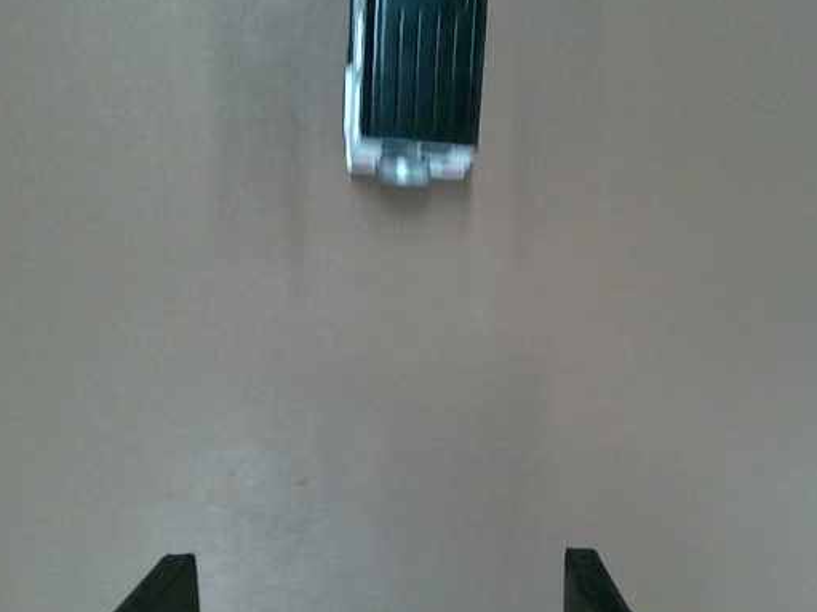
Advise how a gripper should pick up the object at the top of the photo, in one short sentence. Move so the whole object is in view, then close the fingers gently on its two long sides.
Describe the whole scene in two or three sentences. A plain, slightly shiny greyish-beige surface fills most of the view. At the top, partly cut off by the edge of the photo, is an object with a black ribbed face and a shiny silver border. Two dark gripper tips poke in from the bottom edge, with nothing between them.
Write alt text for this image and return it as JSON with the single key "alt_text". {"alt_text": "A black ribbed object with a silvery edge at the top of a plain greyish-beige surface, with two dark gripper tips at the bottom."}
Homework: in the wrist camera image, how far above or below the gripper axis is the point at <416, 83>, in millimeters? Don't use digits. One hundred forty-four millimetres up.
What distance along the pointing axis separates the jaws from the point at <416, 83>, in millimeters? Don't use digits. Sixty-nine millimetres.
